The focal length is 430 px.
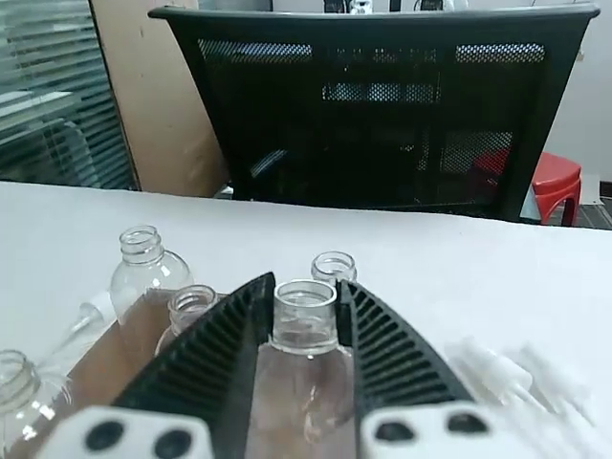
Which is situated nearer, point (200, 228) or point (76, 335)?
point (76, 335)

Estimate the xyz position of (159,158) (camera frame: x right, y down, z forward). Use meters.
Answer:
(-0.354, -0.163, 1.090)

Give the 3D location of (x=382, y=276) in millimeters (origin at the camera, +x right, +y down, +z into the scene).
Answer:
(72, 47, 380)

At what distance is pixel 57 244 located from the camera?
467 mm

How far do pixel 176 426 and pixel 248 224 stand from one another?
0.409 meters

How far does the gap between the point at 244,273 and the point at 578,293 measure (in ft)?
0.915

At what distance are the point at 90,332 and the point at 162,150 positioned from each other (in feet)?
2.642

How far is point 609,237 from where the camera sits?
418mm

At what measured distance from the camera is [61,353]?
1.090 ft

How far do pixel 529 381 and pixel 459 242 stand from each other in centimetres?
16.4

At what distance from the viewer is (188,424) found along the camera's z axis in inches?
2.85

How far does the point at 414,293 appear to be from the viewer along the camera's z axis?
35.9 cm

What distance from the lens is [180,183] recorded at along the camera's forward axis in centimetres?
118.3

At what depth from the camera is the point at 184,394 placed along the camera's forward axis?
8.5cm

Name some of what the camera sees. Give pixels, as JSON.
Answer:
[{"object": "uncapped bottle", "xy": [304, 330]}]

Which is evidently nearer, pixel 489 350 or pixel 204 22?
pixel 489 350

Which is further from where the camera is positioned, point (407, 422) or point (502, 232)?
point (502, 232)

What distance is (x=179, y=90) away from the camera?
109.9 centimetres
